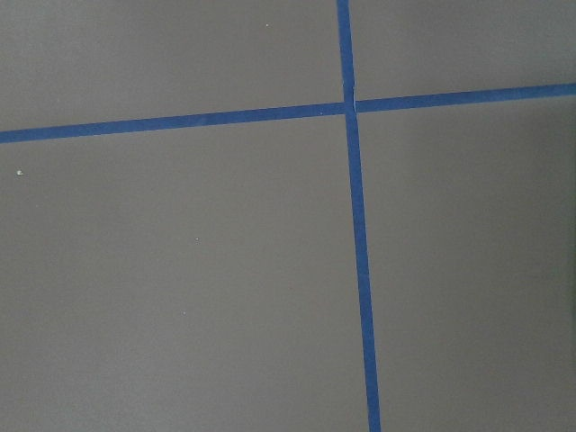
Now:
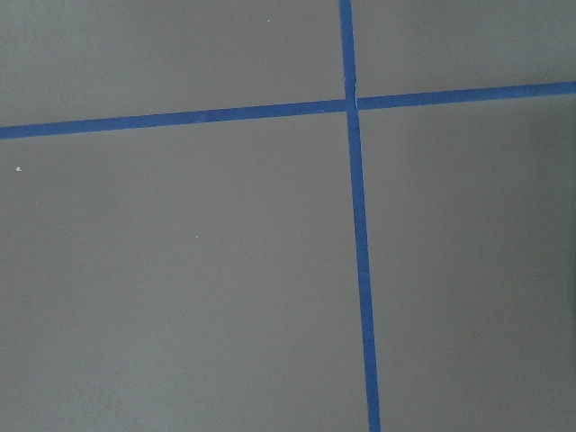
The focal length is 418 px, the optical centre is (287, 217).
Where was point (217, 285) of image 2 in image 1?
[217, 287]
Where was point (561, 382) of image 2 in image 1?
[560, 382]
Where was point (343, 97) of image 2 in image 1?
[341, 100]
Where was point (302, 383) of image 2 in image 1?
[302, 385]
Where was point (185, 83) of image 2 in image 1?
[185, 86]
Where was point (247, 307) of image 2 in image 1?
[246, 309]
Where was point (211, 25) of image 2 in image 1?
[210, 29]
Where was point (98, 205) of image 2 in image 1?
[99, 208]
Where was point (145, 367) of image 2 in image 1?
[145, 369]
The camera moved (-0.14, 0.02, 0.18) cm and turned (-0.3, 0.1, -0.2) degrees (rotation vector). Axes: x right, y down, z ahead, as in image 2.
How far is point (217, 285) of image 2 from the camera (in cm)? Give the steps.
In image 1: (217, 287)
Lens distortion: small
With the camera's turn undone = (217, 287) rotated by (0.3, -0.1, 0.2) degrees = (216, 285)
Disparity in x = 216 - 217 = -1 px, too small to triangulate
Estimated depth ~ 35.6 cm
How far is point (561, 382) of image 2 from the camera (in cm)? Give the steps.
In image 1: (560, 382)
Lens distortion: small
With the camera's turn undone = (560, 382) rotated by (0.3, -0.1, 0.2) degrees = (558, 380)
Disparity in x = 558 - 561 = -3 px, too small to triangulate
Estimated depth ~ 35.3 cm
